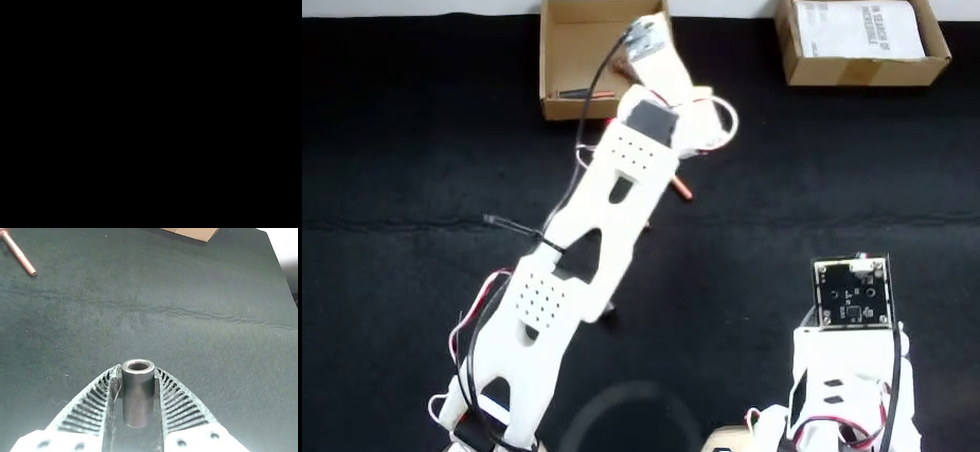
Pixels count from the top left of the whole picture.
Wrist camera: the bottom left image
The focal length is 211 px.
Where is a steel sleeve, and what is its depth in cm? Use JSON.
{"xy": [138, 398], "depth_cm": 12.5}
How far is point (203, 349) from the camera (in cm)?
35.5
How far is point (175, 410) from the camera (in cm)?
9.6
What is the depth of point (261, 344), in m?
0.411
